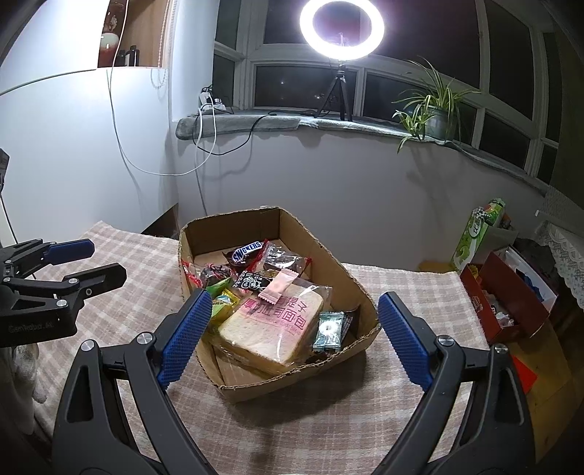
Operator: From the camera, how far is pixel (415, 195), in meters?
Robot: about 0.649 meters
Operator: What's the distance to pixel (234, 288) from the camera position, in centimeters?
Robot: about 24.8 centimeters
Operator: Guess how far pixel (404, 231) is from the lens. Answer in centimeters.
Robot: about 71.8 centimeters
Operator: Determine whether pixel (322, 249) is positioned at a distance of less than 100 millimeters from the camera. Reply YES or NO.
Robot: NO
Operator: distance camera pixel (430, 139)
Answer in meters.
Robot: about 0.552 meters
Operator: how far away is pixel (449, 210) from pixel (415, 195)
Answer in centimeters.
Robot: about 15.6 centimeters
